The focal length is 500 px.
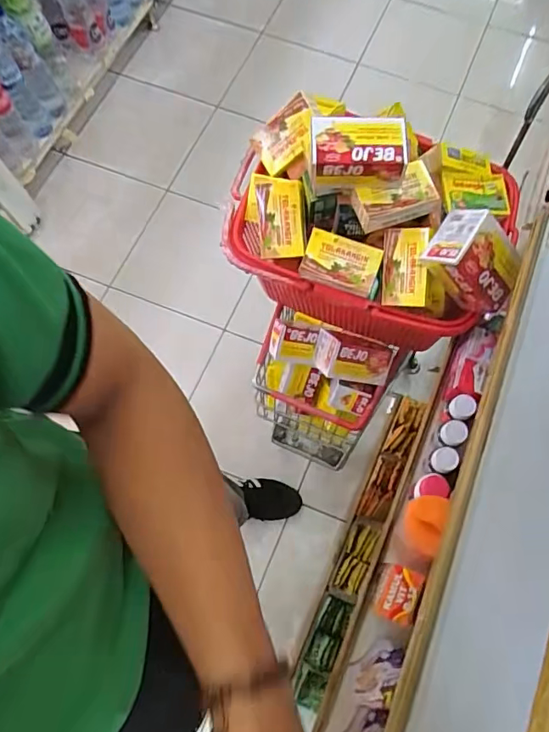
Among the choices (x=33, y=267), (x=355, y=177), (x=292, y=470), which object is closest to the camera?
(x=33, y=267)

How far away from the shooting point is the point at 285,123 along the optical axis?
74.1cm

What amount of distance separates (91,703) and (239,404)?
122.3cm

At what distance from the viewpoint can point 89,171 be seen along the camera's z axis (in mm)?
2056

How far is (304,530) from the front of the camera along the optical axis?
1395 mm

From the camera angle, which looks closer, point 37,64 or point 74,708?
point 74,708

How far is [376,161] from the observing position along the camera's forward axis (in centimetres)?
61.7

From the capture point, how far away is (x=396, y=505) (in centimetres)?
75.8

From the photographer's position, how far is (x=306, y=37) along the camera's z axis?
217.7 centimetres

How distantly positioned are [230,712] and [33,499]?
172mm

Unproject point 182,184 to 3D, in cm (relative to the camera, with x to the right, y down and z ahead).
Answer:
(-32.2, -65.6, 191.8)

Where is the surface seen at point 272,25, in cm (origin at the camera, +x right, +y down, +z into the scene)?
(1.0, -141.2, 219.3)

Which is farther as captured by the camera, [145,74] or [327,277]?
[145,74]

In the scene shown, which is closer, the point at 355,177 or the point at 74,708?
the point at 74,708

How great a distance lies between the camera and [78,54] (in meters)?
2.163

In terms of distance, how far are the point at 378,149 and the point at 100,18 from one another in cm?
194.1

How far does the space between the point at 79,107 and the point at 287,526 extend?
5.699 feet

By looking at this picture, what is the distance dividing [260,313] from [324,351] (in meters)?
0.764

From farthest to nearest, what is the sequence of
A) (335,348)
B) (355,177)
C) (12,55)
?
(12,55) → (335,348) → (355,177)

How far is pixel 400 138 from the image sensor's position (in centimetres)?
61.3

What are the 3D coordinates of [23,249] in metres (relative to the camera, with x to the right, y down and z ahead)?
(-0.133, -0.062, 0.290)

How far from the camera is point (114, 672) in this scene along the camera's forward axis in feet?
1.123

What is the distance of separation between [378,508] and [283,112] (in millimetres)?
880
